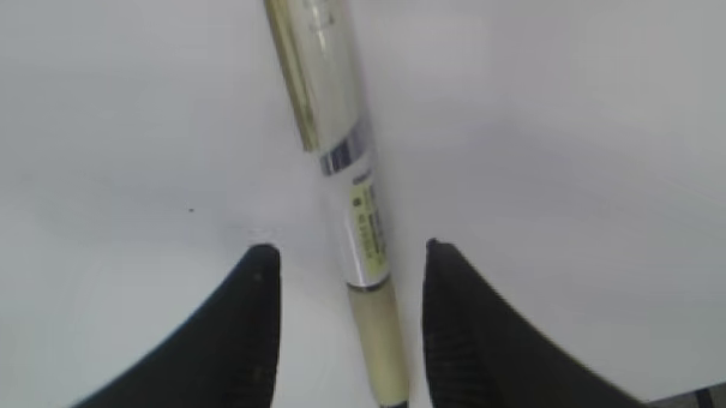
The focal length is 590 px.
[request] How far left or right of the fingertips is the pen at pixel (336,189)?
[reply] Left 0.4 cm.
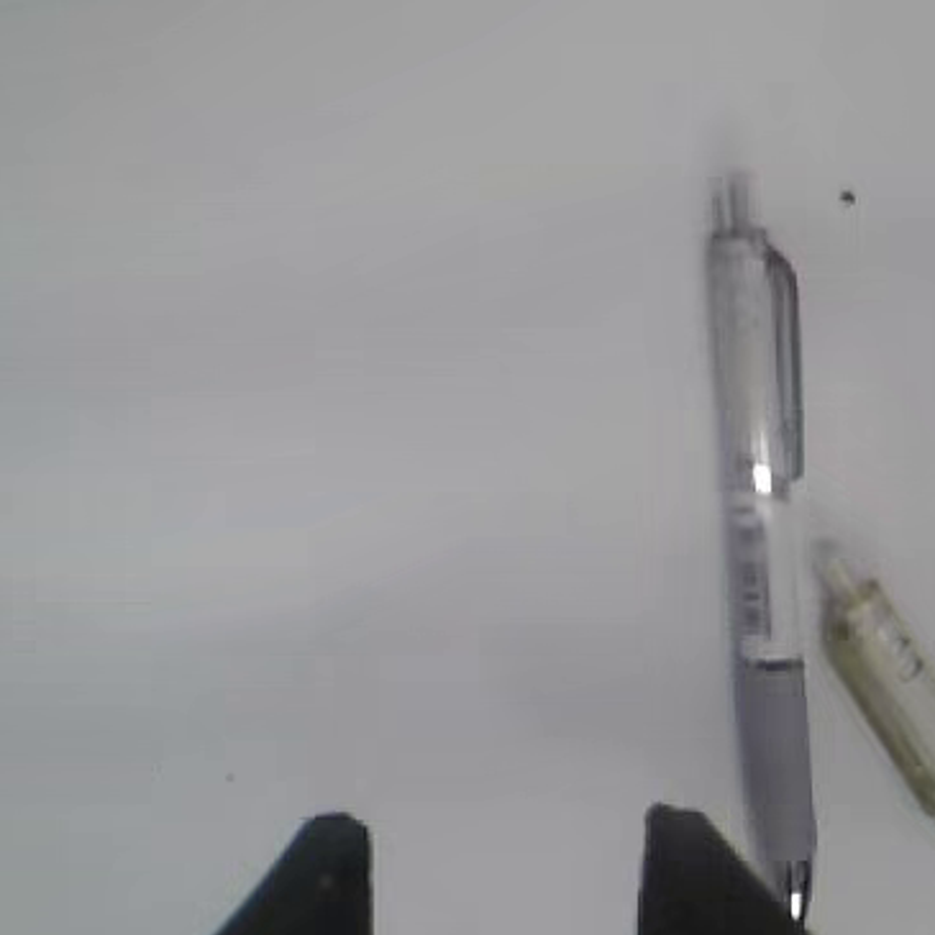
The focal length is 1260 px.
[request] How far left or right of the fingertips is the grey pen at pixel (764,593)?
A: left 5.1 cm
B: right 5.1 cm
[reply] B: right 5.1 cm
